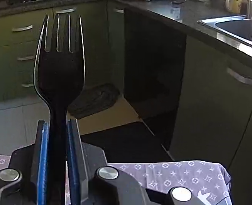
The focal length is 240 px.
closest to cam between the surface at (x=208, y=50) and the surface at (x=70, y=48)? Tell me briefly.
Going with the surface at (x=70, y=48).
Taking 300 cm as the threshold, is the surface at (x=135, y=127) beyond it from the camera?
No.
Tell me the distance from the viewpoint to the black fork @ (x=60, y=64). Measure in centimetres. Tell me briefly.
11.6 cm or so.
I'd like to know the distance between the surface at (x=139, y=19) and the black fork @ (x=60, y=64). Measure in centimetres. Tell me briefly.
122.2 cm or so.
For the surface at (x=231, y=51) and the surface at (x=100, y=139), which is farther from the camera? Tell me briefly.
The surface at (x=100, y=139) is farther.
How far off is the surface at (x=94, y=2) from whoever took this picture? Measure in centimetres. Tell me briefly.
That's 156.3 cm.
I need to know if the surface at (x=139, y=19) is closer than 200 cm to the camera.
Yes.
